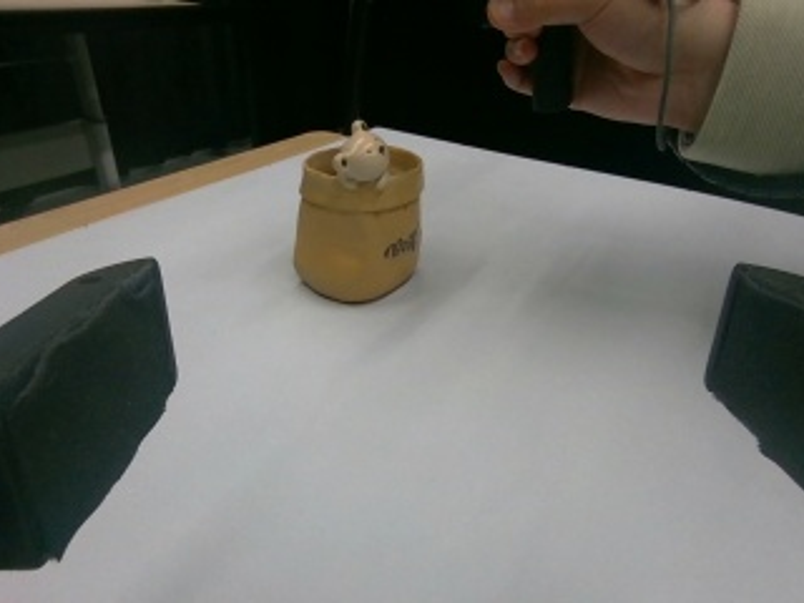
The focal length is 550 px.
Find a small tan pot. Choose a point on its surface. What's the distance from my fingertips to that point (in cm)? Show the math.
Where the fingertips would meet: pixel (450, 311), depth: about 11.2 cm
Small tan pot: pixel (360, 222), depth: about 31.5 cm
Forward = object depth - fingertip depth = 31.5 - 11.2 = 20.3 cm
Right of the fingertips: about -3.4 cm
Down from the fingertips: about -4.8 cm
Total distance = sqrt(forward^2 + right^2 + down^2) = sqrt(20.3^2 + (-3.4)^2 + (-4.8)^2) = 21.1 cm
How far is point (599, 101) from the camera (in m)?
0.319
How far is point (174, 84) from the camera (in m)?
2.213
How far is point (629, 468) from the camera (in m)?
0.237
